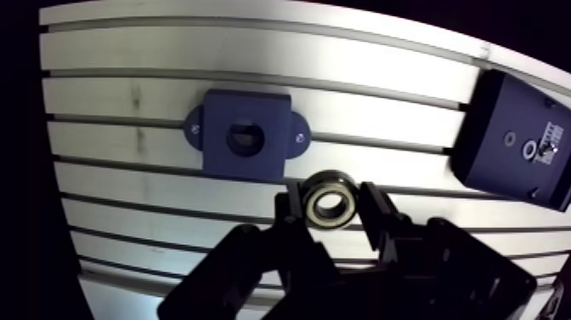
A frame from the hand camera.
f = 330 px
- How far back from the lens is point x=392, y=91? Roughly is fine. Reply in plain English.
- Estimated at 29 cm.
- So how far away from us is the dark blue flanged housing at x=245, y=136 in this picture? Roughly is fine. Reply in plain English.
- I'd say 30 cm.
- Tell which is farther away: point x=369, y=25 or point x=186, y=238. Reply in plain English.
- The more distant is point x=186, y=238.
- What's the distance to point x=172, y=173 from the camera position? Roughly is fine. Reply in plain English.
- Depth: 33 cm.
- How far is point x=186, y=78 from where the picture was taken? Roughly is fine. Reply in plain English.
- That's 29 cm.
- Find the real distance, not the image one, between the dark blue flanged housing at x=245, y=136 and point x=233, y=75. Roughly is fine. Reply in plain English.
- It comes to 6 cm.
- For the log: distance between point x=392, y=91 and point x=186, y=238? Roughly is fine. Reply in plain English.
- Looks like 27 cm.
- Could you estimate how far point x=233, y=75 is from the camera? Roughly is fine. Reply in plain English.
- I'd estimate 29 cm.
